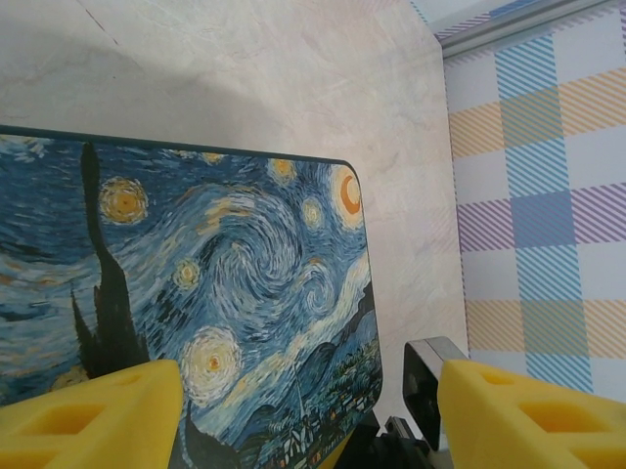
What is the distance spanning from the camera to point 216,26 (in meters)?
0.235

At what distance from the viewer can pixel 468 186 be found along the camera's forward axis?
0.707 metres

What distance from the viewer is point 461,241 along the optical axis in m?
0.711

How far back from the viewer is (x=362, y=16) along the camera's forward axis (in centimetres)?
41.4

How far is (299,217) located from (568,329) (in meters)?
0.637

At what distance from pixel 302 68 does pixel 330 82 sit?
0.136 ft

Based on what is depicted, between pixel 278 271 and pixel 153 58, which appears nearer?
pixel 278 271

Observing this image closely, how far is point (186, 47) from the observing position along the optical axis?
215 mm

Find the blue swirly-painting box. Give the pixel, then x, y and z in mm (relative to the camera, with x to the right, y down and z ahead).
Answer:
(245, 264), at (-21, 10, 132)

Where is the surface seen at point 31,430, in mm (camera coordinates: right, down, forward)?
(-46, 33, 64)

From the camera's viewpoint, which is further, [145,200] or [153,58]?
[153,58]

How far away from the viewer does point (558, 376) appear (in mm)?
614

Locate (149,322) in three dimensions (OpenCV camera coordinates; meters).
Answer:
(-0.042, 0.023, 0.102)

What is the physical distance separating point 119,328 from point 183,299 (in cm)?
2.0

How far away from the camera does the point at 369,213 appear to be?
380mm

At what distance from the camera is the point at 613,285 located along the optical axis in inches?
22.69

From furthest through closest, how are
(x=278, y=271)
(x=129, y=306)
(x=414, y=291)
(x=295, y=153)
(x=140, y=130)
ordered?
1. (x=414, y=291)
2. (x=295, y=153)
3. (x=140, y=130)
4. (x=278, y=271)
5. (x=129, y=306)

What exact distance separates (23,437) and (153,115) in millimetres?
167
